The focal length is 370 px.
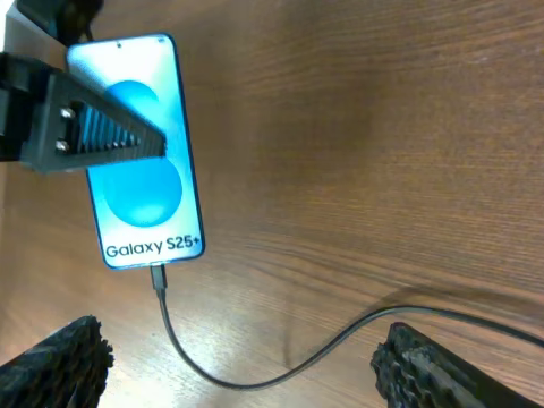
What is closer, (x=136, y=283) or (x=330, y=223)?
(x=330, y=223)

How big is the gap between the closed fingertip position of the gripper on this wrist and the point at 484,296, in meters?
0.188

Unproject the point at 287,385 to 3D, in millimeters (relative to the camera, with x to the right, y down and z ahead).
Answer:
(12, 151, 306)

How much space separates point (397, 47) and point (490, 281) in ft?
0.551

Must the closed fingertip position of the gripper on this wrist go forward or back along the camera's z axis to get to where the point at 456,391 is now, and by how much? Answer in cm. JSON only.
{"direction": "back", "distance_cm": 2.9}

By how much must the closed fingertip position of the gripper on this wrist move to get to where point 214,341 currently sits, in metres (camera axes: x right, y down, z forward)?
(-0.050, 0.101, 0.264)

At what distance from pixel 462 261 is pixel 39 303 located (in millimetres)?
685

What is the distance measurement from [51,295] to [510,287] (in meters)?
0.648

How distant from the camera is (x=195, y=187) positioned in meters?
0.259

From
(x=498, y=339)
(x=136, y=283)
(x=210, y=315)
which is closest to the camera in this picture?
(x=498, y=339)

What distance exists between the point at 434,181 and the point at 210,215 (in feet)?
0.699

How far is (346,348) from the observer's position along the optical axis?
0.276 metres

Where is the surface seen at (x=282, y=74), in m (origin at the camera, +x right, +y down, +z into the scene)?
(0.009, -0.116, 0.328)

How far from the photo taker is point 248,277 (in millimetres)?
337

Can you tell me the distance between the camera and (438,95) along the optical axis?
0.816ft

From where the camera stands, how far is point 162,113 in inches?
9.57

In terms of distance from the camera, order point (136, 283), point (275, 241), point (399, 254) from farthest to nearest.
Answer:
1. point (136, 283)
2. point (275, 241)
3. point (399, 254)

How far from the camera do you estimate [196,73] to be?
1.315 feet

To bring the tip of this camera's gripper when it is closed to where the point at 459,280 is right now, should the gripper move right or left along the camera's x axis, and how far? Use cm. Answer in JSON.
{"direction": "right", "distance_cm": 12.2}

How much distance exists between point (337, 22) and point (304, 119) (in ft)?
0.264

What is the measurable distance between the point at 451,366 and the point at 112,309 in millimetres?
489

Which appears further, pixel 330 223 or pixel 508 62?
pixel 330 223

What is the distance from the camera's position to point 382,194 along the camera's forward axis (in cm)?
26.7

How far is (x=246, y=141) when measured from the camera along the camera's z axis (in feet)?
1.145

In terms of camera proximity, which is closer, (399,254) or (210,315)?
(399,254)

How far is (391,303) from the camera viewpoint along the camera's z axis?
259 mm

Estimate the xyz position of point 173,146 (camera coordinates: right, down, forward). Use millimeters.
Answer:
(-67, -39, 248)
